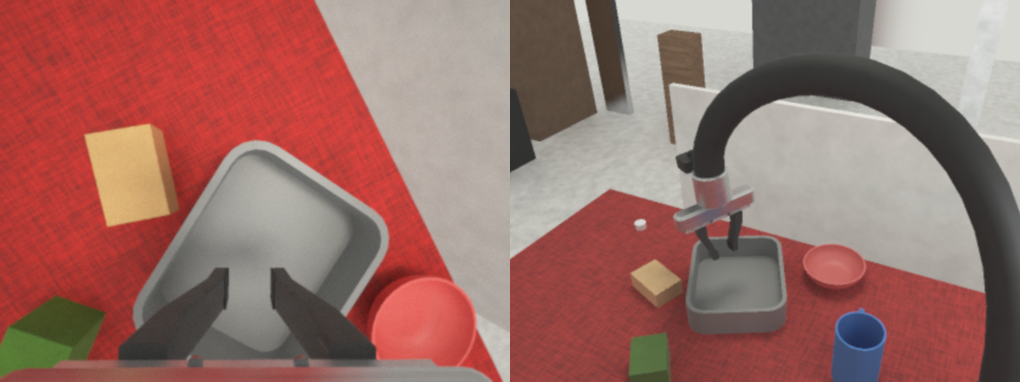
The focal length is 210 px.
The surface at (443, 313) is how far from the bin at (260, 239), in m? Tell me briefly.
Around 0.241 meters.

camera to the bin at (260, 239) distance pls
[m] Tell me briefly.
Looks like 0.240 meters.

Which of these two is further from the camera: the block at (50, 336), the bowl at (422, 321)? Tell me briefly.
Probably the bowl.

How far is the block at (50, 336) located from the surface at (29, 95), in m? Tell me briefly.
Close to 0.232 meters.

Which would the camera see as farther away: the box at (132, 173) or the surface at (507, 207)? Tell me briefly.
The surface at (507, 207) is the farther one.

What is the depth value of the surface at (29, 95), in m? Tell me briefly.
Estimated at 0.214 meters.

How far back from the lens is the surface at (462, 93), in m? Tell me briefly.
That's 0.435 meters.

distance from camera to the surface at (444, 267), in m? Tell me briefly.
Close to 0.265 meters.

